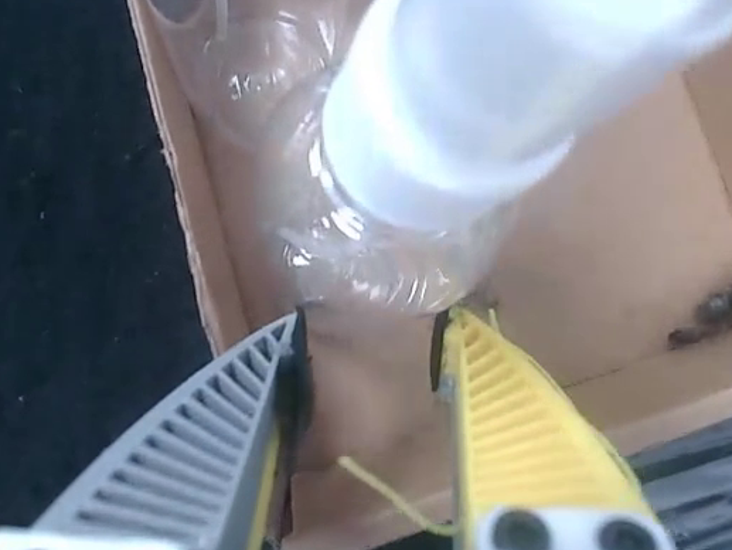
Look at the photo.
depth at the surface at (4, 275)	18.0 cm
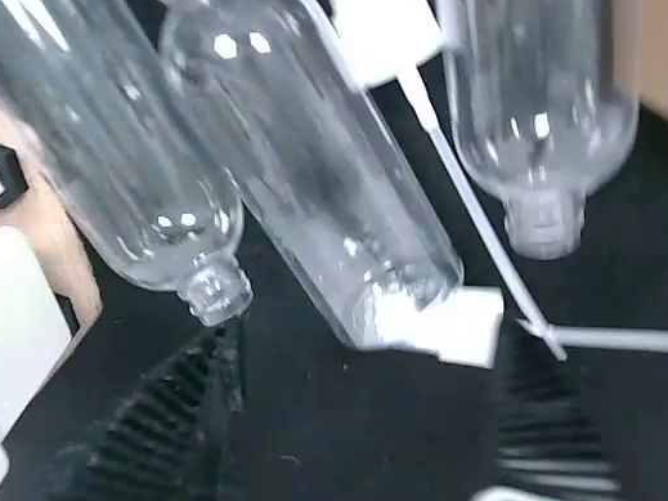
depth at the surface at (93, 500)	8.2 cm
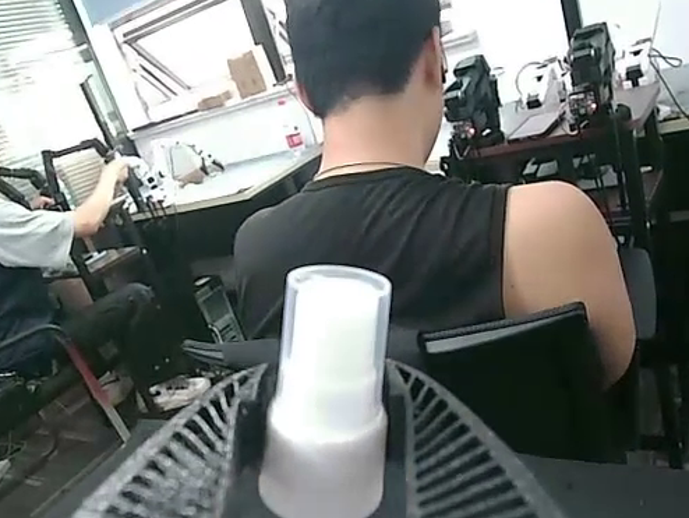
depth at the surface at (57, 461)	192.2 cm
